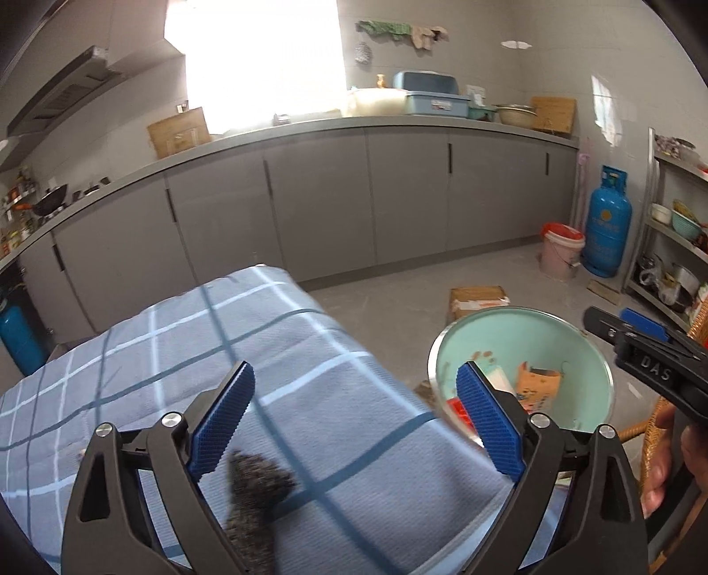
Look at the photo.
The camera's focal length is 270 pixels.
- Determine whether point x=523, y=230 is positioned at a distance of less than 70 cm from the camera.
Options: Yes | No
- No
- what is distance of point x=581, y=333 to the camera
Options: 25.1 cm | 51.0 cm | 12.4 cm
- 25.1 cm
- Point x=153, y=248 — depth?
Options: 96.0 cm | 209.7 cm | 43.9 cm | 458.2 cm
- 96.0 cm
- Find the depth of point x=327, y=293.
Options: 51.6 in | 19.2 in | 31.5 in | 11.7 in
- 51.6 in
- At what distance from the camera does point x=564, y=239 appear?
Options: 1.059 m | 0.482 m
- 1.059 m
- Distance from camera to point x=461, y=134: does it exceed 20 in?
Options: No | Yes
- Yes
